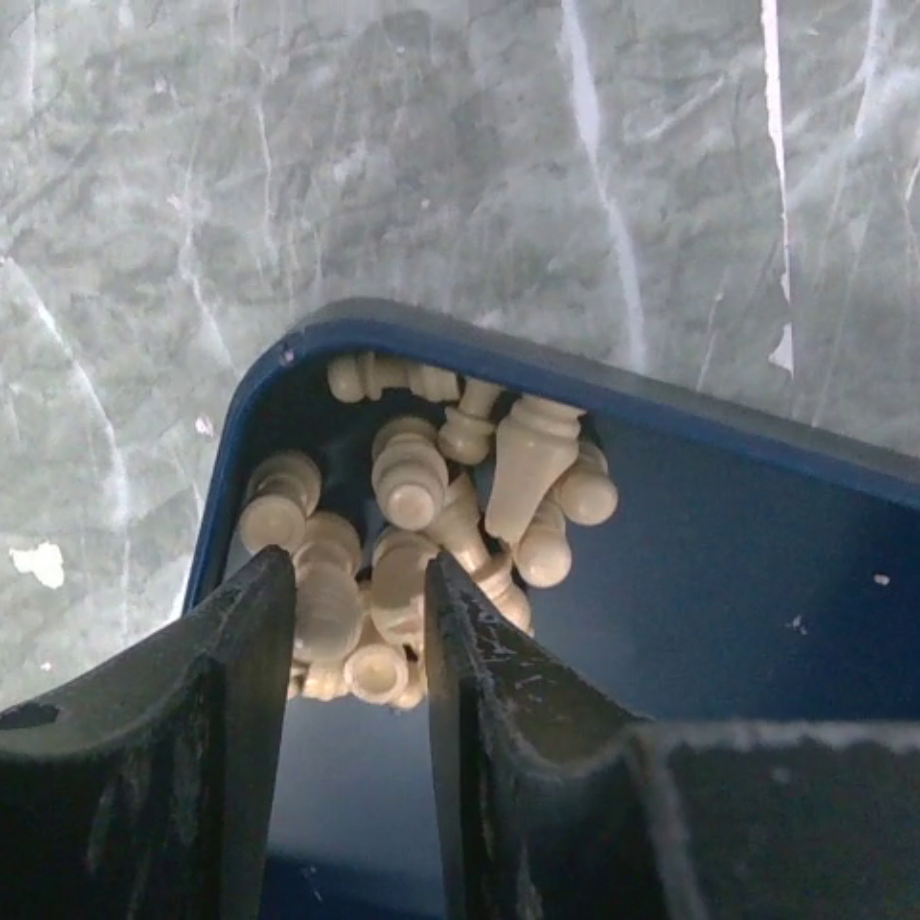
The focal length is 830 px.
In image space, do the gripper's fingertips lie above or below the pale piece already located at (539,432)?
below

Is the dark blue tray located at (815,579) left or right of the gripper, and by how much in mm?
right 107 millimetres

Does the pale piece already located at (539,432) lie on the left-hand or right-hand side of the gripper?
right

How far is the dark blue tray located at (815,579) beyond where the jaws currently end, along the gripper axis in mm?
around 24 millimetres

